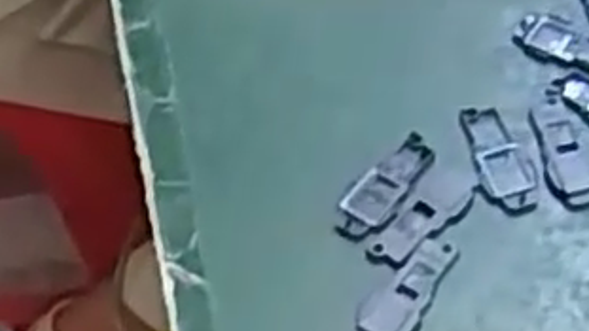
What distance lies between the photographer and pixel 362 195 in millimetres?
377

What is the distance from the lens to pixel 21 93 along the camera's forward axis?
2.577 ft

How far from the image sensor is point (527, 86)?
1.293ft

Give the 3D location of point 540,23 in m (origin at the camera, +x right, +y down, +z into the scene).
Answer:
(0.081, -0.047, 0.408)

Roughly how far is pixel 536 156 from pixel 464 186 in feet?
0.08

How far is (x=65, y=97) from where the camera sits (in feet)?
2.57

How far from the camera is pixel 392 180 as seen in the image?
37.7 centimetres

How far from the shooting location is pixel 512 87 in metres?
0.40

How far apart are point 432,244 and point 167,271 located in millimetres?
78

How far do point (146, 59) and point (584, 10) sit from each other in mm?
146

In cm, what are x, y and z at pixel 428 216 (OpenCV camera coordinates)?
(4.0, 1.5, 36.8)

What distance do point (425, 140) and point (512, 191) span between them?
0.103 ft

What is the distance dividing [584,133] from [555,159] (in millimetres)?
13

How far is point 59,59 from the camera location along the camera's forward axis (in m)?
0.77

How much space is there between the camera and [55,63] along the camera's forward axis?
76.8 centimetres

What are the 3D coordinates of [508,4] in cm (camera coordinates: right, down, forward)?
(7.2, -5.4, 41.7)

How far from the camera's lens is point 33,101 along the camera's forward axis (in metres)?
0.79
